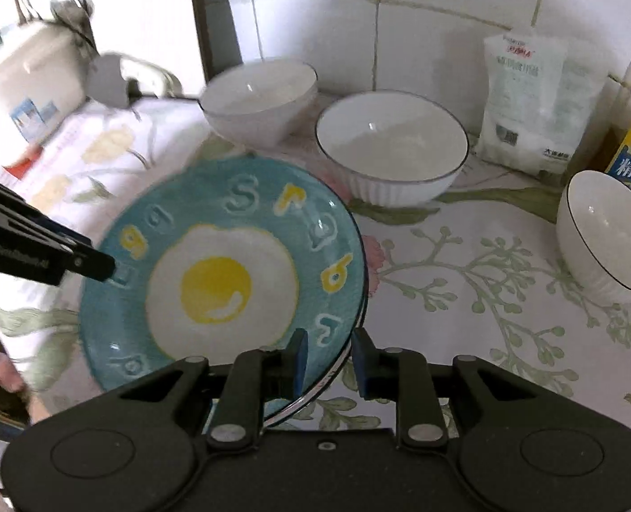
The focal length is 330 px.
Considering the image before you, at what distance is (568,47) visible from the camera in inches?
6.65

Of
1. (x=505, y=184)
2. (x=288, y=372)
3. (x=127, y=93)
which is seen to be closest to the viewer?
(x=288, y=372)

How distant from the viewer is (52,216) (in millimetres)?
309

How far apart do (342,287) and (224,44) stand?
0.362 metres

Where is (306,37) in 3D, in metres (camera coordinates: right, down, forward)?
(-0.012, -0.240, 0.310)

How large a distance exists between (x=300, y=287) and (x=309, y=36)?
27.8cm

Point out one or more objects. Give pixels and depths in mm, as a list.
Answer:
- wide bowl (260, 101): 317 mm
- ribbed bowl (391, 148): 277 mm
- small bowl (611, 243): 207 mm

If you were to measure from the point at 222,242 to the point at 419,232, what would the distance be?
0.148m

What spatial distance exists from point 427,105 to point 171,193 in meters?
0.219

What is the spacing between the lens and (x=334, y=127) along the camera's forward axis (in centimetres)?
25.3

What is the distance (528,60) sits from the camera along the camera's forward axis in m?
0.194

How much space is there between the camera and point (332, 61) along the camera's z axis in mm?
323

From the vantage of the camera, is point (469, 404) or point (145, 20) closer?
point (469, 404)

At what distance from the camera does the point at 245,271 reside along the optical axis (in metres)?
0.218

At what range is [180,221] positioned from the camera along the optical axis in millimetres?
239

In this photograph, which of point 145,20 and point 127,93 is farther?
point 127,93

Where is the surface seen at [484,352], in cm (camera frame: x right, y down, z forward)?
(11.2, 6.4, 19.5)

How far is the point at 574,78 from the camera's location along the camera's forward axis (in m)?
0.182
